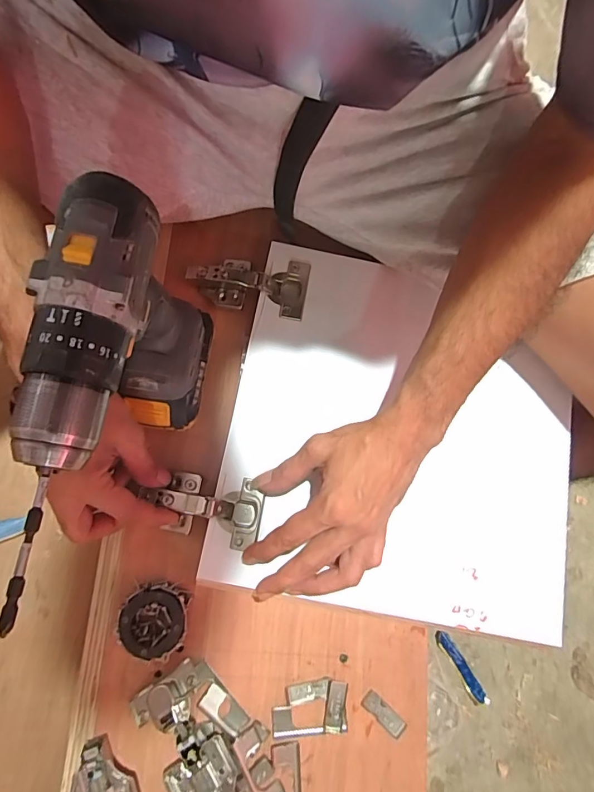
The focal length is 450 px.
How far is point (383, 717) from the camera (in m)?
0.377
